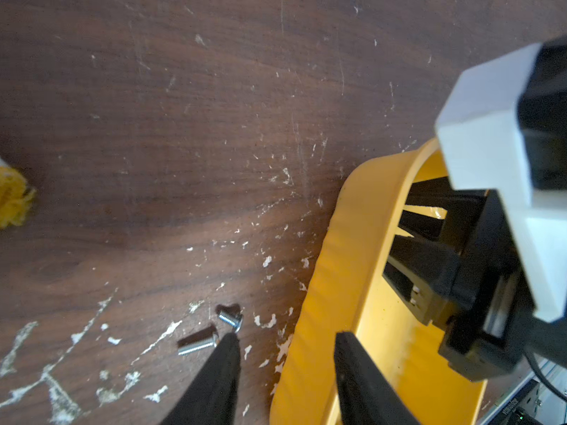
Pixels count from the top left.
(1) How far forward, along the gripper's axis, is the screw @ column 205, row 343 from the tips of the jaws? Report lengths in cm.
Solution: About 3.5 centimetres, forward only.
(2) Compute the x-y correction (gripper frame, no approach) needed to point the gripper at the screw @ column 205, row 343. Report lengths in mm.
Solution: The gripper should go 49 millimetres to the left and 48 millimetres down.
